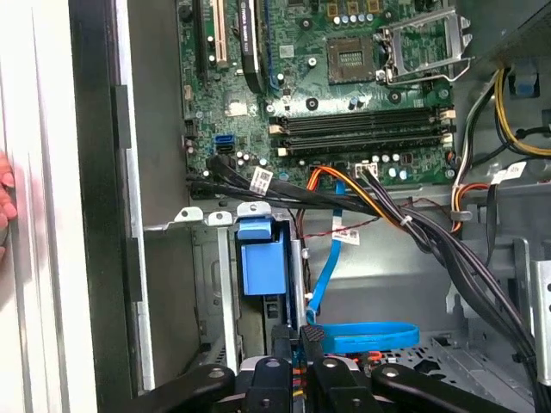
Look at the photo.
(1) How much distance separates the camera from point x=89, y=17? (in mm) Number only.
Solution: 163
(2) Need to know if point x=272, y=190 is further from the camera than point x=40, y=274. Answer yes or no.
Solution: no
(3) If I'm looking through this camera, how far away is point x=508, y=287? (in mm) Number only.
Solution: 304
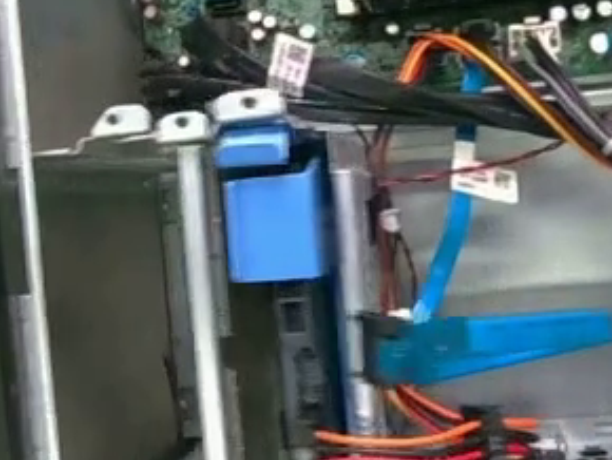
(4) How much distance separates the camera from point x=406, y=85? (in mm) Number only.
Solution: 275
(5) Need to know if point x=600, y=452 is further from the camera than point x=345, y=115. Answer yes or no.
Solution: yes
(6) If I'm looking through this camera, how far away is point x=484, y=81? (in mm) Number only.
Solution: 299
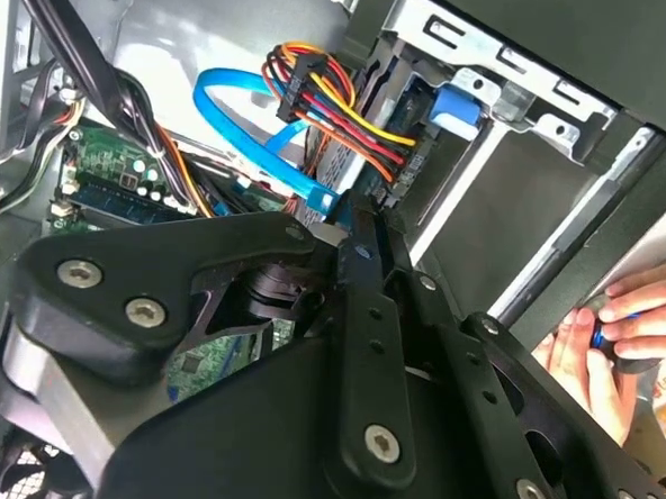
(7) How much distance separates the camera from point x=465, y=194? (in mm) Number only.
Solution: 285
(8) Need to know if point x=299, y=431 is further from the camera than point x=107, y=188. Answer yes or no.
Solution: no
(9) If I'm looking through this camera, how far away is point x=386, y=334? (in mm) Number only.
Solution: 85
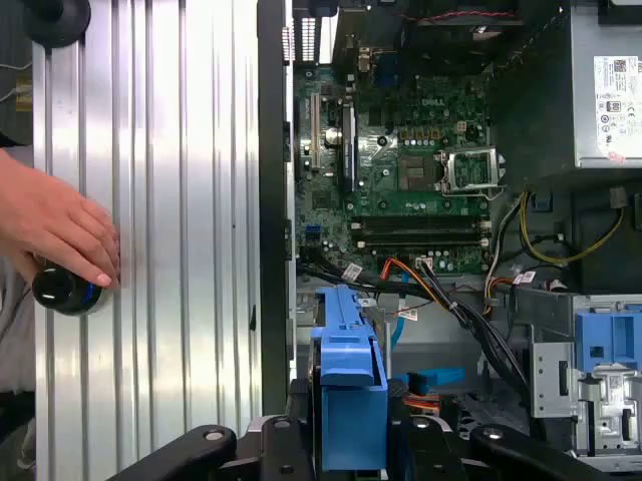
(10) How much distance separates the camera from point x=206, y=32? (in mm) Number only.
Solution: 475
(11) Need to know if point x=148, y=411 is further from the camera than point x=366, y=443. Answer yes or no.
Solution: yes
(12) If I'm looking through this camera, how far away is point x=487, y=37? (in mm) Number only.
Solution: 366
